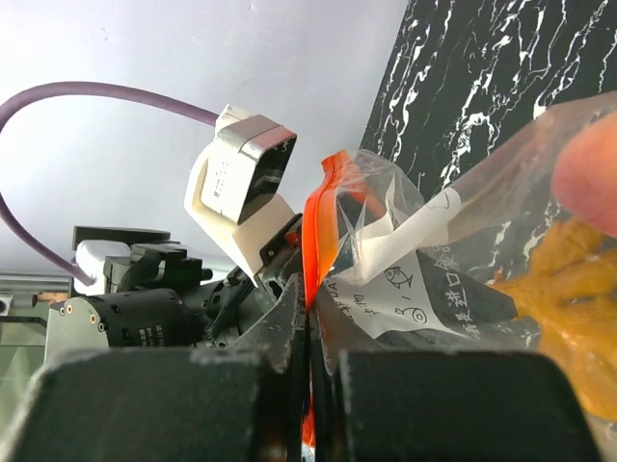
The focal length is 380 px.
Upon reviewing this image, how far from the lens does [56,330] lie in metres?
0.201

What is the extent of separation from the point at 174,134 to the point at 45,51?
0.646 ft

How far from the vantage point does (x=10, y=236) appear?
0.645 metres

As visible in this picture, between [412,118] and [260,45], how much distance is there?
0.865ft

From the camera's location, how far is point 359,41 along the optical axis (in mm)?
614

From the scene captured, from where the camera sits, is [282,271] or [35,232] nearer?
[282,271]

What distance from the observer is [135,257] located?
25.8 centimetres

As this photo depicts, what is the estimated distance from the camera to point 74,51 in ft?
1.736

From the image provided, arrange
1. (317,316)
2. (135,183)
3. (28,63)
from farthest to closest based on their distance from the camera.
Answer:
(135,183), (28,63), (317,316)

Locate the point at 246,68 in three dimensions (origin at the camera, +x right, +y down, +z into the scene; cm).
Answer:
(-10.5, -26.5, 59.7)

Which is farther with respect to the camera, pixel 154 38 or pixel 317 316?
pixel 154 38

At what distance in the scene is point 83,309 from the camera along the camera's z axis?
0.190m

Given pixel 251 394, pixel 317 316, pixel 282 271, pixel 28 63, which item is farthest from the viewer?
pixel 28 63

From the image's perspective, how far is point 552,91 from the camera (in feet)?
1.065

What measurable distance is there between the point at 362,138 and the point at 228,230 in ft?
1.809

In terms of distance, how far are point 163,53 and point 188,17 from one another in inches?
2.49

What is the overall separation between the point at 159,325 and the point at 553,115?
0.334m

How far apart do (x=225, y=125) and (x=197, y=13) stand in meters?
0.476

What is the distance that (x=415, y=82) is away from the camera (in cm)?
51.5

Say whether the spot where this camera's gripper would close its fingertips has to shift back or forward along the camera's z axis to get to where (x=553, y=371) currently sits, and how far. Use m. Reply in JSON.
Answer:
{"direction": "back", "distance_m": 0.116}

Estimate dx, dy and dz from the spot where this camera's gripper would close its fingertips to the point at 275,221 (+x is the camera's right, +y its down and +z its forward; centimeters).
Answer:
(-1.7, -2.6, 4.7)

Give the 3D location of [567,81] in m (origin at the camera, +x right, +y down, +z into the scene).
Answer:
(0.214, -0.129, 0.313)

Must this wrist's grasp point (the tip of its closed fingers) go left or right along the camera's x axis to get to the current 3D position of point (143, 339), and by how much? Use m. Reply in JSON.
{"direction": "left", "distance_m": 0.087}

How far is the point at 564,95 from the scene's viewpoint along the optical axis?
31.4cm

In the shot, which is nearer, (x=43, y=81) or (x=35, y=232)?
(x=43, y=81)

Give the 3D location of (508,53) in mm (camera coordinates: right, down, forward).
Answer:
(195, -181, 372)

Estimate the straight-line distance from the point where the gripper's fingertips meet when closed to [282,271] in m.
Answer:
0.037
